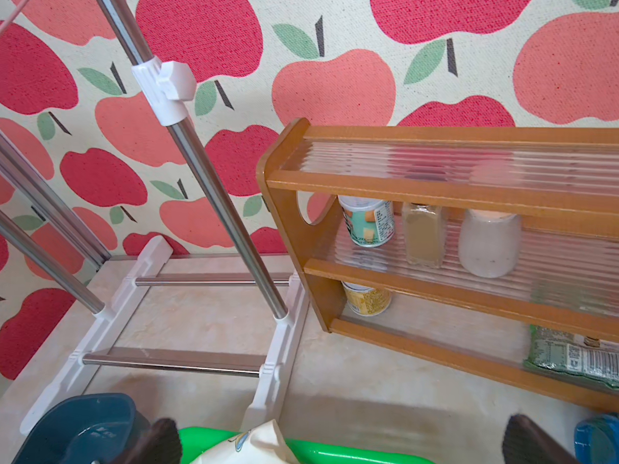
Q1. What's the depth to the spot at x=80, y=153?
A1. roughly 0.709 metres

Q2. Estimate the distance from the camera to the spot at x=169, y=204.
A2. roughly 0.748 metres

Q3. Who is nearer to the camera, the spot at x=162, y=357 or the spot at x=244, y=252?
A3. the spot at x=244, y=252

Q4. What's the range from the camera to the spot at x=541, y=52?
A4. roughly 0.410 metres

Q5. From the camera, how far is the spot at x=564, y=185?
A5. roughly 0.253 metres

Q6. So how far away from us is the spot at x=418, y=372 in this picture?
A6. roughly 0.473 metres

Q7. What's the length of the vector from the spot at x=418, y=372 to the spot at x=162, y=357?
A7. roughly 0.436 metres

